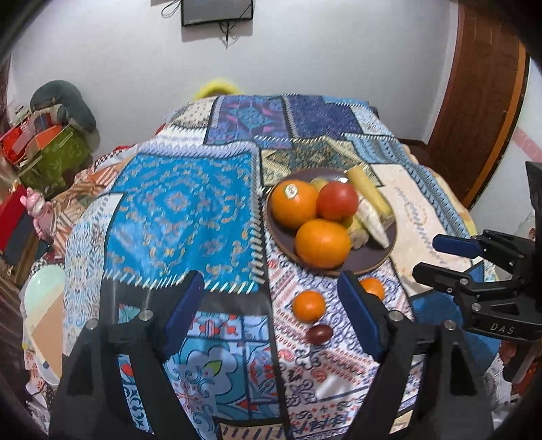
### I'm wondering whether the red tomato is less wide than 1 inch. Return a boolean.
False

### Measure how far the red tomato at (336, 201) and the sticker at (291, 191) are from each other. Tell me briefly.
Straight line: 2.2 inches.

